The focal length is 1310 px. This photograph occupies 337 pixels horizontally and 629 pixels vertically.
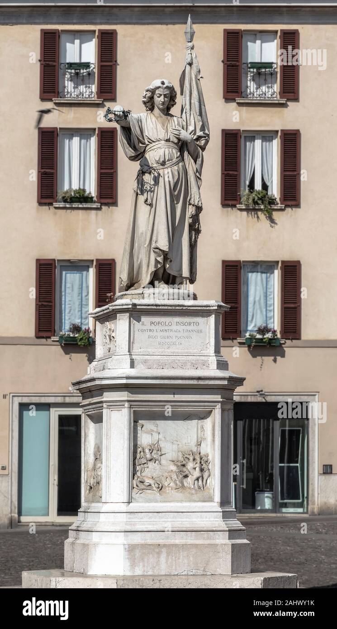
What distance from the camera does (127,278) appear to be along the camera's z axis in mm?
16203

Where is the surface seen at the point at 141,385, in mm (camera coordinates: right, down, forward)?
(-315, 828, 15219)

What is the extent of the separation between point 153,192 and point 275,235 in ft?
57.0

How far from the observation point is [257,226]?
3334 cm

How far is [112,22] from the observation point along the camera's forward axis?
110 ft

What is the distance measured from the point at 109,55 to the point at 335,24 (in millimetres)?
5874

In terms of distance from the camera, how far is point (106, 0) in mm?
33406

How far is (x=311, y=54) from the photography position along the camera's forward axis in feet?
110

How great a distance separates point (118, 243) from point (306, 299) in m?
4.99

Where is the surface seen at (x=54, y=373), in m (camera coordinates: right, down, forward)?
(-2.87, 1.47, 32.78)

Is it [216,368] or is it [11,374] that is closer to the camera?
[216,368]

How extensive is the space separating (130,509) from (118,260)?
18583 millimetres

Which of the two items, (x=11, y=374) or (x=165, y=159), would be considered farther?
(x=11, y=374)

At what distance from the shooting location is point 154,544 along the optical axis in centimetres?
1478

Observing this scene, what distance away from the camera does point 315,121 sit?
33.6 m

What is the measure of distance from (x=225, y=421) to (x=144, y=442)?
1006 mm

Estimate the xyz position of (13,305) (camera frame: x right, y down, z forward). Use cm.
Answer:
(-390, -22, 3294)

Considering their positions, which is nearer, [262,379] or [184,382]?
[184,382]

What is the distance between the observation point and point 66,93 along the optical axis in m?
33.6

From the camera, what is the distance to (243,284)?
33406 millimetres

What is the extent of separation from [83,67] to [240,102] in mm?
4139
